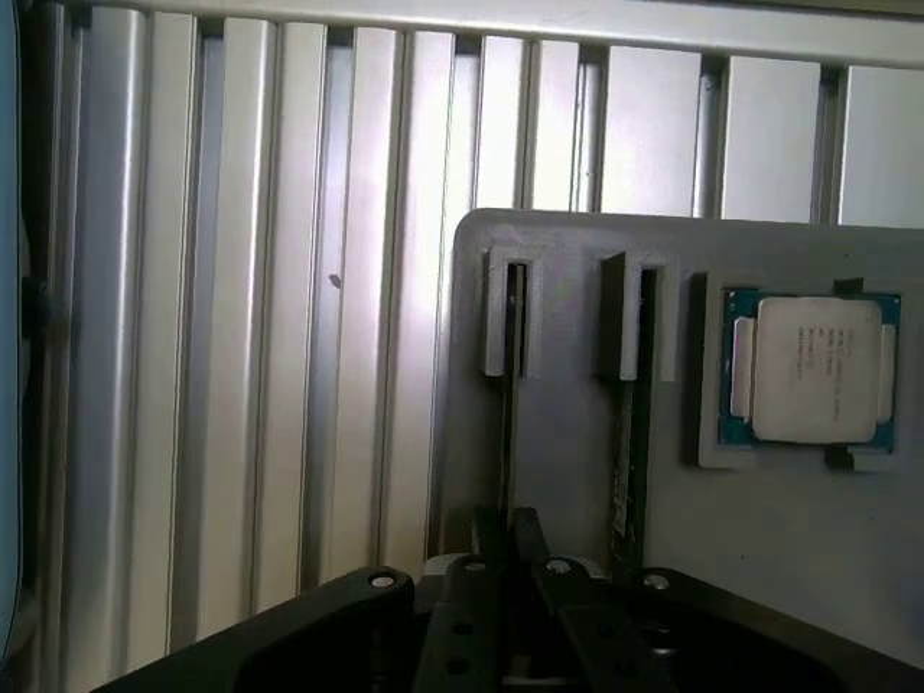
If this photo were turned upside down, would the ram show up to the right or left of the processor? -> right
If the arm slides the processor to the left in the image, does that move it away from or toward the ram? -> toward
